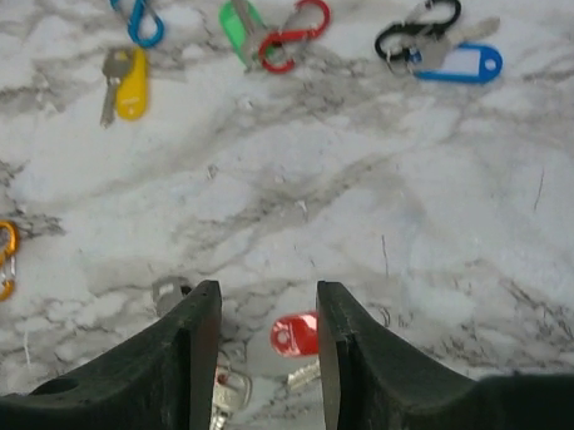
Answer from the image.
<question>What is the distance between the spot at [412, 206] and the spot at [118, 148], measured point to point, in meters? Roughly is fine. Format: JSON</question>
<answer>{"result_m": 0.18}</answer>
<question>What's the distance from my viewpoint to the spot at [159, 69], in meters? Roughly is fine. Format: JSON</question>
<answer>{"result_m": 0.31}</answer>
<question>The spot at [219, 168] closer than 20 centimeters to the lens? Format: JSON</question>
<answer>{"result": false}</answer>
